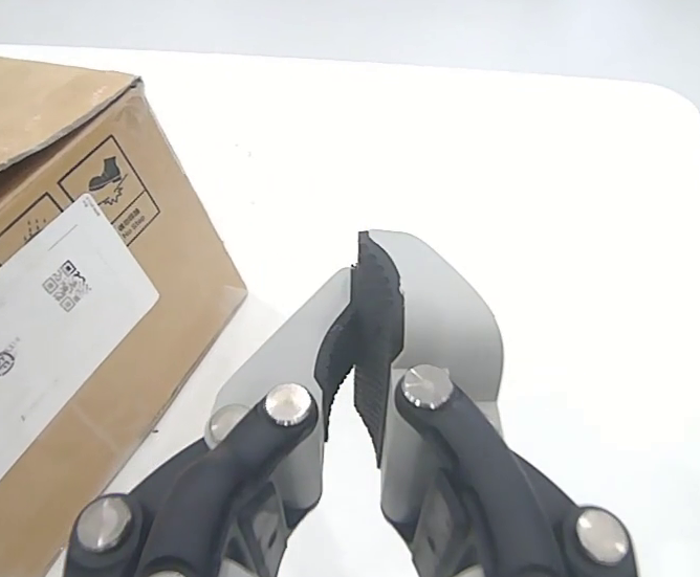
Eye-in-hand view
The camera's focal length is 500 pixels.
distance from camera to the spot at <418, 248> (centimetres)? ~11.4 centimetres
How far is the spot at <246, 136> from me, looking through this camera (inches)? ~18.1 inches
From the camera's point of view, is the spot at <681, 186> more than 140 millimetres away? Yep
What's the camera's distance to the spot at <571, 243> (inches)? ~13.0 inches
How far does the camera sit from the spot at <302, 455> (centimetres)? ~8.4 centimetres
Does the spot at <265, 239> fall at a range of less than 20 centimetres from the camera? Nope
